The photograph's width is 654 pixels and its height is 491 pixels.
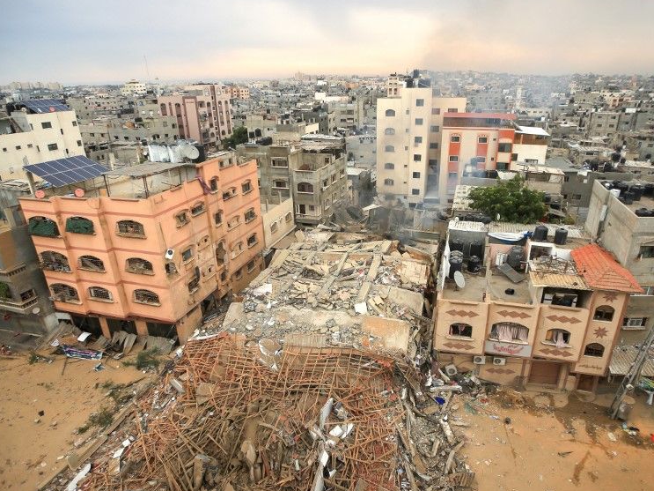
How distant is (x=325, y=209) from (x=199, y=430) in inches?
944

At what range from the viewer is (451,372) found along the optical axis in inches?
751

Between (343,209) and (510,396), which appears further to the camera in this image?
(343,209)

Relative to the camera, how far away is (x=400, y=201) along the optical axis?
46.9m

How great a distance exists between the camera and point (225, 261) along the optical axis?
86.4ft

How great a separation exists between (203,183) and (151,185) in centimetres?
283

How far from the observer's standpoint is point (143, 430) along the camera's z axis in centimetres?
1654

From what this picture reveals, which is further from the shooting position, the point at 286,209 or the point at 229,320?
the point at 286,209

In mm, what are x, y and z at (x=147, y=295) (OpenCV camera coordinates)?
(-9500, 2671, 22013)

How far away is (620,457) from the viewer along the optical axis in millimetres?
15449

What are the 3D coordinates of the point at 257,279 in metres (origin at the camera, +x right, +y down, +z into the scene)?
(-4.16, 2.08, 24.73)

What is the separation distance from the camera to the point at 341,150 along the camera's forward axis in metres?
41.1

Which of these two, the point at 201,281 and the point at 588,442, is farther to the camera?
the point at 201,281

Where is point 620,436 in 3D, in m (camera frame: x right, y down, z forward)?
(12.26, 7.98, 16.35)

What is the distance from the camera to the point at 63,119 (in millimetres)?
40848

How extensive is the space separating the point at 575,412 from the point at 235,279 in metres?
20.8

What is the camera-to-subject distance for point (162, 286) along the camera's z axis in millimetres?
21332

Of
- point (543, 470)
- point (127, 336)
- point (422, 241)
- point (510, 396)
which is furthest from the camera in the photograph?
point (422, 241)

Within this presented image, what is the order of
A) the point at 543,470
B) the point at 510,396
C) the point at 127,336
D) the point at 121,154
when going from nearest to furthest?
1. the point at 543,470
2. the point at 510,396
3. the point at 127,336
4. the point at 121,154

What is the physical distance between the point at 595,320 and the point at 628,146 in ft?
160

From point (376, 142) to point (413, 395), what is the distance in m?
38.8

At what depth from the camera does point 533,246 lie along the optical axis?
1967 centimetres

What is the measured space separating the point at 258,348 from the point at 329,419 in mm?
5316
